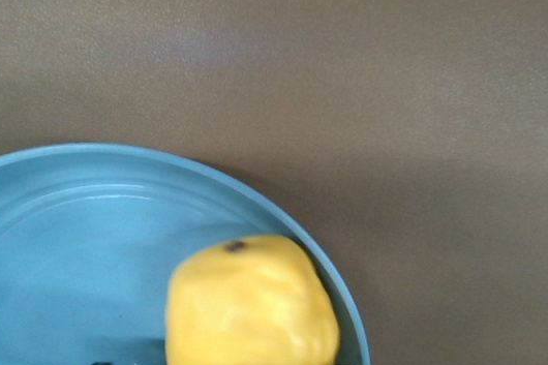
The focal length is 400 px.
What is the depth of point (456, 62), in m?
0.148
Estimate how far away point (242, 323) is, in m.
0.124
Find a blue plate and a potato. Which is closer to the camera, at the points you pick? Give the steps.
Blue plate: at (43, 249), depth ≈ 15.7 cm
Potato: at (250, 346), depth ≈ 12.5 cm
Compare the depths: 12.5 < 15.7
Closer: potato
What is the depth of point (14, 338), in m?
0.168
